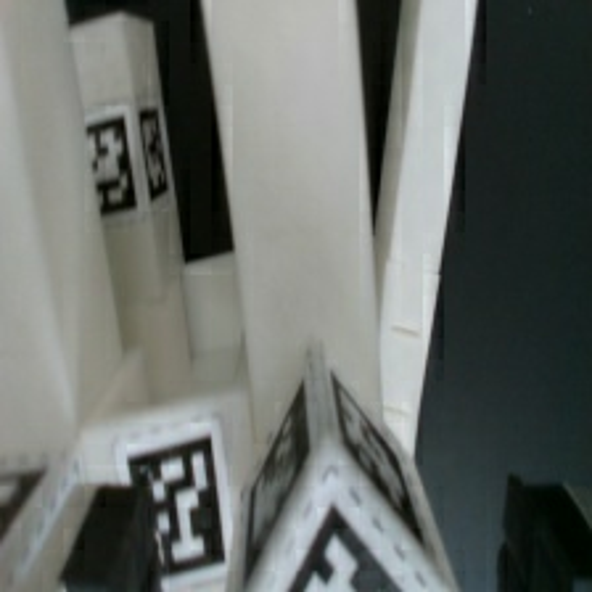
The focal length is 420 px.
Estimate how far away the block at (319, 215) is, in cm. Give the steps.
Actual size ~ 3.0 cm
Edges: (234, 222), (369, 211)
Size in pixels = sqrt((369 - 234)**2 + (222 - 211)**2) = 135 px
Depth = focal length * actual size / size in pixels = 420 * 3.0 / 135 = 9.3 cm
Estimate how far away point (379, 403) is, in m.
0.102
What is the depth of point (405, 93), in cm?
16.1
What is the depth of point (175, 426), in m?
0.101
